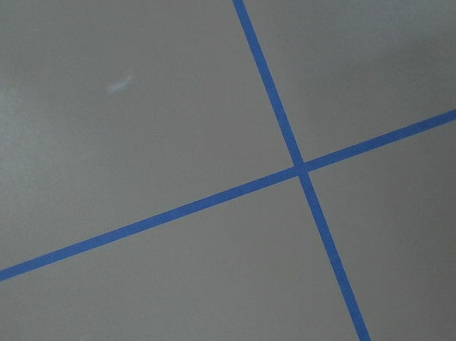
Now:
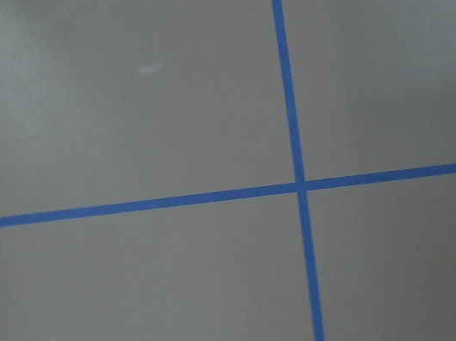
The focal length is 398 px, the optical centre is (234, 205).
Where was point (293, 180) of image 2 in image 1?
[292, 165]
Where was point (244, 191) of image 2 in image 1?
[244, 187]
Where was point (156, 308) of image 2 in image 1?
[181, 327]
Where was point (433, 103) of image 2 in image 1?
[415, 56]
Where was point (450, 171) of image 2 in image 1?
[447, 120]
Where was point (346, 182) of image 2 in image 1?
[345, 154]
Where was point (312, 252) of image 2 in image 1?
[328, 233]
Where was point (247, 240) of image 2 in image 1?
[259, 236]
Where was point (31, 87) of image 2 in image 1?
[2, 130]
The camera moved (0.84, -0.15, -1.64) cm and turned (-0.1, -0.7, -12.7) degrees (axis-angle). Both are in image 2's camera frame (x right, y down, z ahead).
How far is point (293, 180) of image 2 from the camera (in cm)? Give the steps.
Same point in image 1: (292, 165)
Lens distortion: small
With the camera's turn undone = (292, 165) rotated by (0.1, 0.7, 12.7) degrees = (304, 179)
Shift in x = 304 - 293 = 11 px
Pixels from centre = 304 - 234 = 70 px
Depth = (focal length * move right - pixels from centre * move ahead) / shift = (398 * 0.84 - 70 * (-1.64)) / 11 = (334.32 - (-114.8)) / 11 = 449.12 / 11 = 40.8 cm
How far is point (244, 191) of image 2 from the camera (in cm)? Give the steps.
Same point in image 1: (244, 187)
Lens distortion: small
With the camera's turn undone = (244, 187) rotated by (0.1, 0.7, 12.7) degrees = (253, 189)
Shift in x = 253 - 244 = 9 px, too small to triangulate
Depth by eye ≈ 40.6 cm
